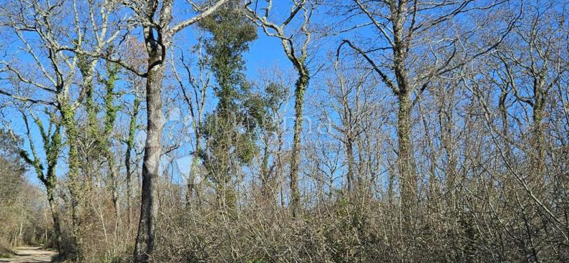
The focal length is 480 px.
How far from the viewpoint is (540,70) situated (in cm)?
597

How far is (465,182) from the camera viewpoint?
6.00 meters

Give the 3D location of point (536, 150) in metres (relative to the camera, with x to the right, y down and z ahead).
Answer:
(2.63, 0.21, 5.23)

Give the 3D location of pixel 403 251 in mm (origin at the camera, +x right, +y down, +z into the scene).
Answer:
(1599, 1625, 6567)

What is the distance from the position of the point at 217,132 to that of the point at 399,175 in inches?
464

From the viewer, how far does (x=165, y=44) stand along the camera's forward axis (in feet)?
33.9

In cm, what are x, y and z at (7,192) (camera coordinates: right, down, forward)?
(-1660, 364, 2734)

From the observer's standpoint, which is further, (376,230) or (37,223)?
(37,223)

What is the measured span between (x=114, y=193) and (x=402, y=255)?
45.0 feet

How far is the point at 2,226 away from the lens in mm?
33732

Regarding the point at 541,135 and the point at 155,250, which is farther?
the point at 155,250

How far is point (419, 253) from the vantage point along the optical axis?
6.33 metres

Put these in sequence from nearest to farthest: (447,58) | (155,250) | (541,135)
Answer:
(541,135)
(155,250)
(447,58)

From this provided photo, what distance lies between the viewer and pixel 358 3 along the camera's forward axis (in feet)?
41.6

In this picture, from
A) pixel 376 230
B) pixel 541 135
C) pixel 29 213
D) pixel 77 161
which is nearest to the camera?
pixel 541 135

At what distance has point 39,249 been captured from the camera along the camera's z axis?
44807 mm

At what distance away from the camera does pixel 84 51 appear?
389 inches

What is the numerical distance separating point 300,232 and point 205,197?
116 inches

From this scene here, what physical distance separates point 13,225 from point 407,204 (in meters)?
40.9

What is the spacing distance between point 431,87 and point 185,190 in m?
6.15

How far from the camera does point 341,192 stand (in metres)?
8.18

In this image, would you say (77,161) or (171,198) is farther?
(77,161)

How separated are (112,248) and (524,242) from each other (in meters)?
12.2
